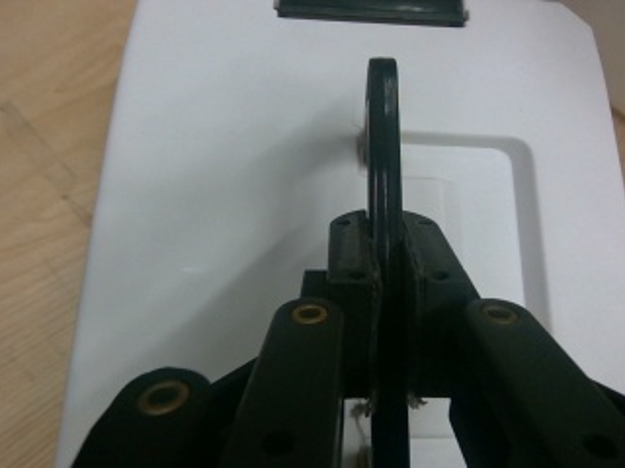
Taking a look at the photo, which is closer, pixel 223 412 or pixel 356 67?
pixel 223 412

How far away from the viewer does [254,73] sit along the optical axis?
20.5 cm

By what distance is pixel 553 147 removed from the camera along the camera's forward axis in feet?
0.60

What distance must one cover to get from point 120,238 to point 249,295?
59mm

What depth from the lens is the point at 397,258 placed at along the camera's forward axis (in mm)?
94

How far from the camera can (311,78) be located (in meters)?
0.20

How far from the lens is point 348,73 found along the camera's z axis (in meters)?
0.20

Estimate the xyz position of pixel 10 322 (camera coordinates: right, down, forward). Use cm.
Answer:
(-11.9, 3.5, 17.4)

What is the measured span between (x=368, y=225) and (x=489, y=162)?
0.11 m

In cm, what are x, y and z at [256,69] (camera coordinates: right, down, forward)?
(-2.6, -7.9, 20.6)

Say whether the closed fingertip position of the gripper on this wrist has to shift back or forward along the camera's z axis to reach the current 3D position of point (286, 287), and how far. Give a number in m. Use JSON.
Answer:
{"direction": "forward", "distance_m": 0.062}

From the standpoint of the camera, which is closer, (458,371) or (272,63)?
(458,371)

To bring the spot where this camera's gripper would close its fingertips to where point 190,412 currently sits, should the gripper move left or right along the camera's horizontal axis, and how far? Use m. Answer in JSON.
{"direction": "left", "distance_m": 0.033}

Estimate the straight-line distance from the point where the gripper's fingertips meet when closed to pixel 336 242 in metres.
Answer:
0.02

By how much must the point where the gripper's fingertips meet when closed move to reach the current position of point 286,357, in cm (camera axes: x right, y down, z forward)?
(-2.1, 1.1, -4.9)

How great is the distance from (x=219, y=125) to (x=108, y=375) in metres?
0.11

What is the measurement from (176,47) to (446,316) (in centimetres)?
19.3

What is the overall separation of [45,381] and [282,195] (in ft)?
0.38

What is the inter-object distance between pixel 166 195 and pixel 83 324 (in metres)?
0.06

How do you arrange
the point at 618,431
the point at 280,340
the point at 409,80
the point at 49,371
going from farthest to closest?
1. the point at 409,80
2. the point at 49,371
3. the point at 280,340
4. the point at 618,431

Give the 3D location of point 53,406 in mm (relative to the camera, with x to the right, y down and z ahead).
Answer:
(-97, 65, 165)

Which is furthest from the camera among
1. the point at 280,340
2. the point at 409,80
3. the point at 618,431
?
the point at 409,80

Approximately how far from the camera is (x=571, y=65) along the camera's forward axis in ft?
0.63

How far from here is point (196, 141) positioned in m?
0.19

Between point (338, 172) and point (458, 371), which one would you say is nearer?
point (458, 371)

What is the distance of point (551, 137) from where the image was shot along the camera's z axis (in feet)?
0.60

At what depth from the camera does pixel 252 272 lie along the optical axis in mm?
176
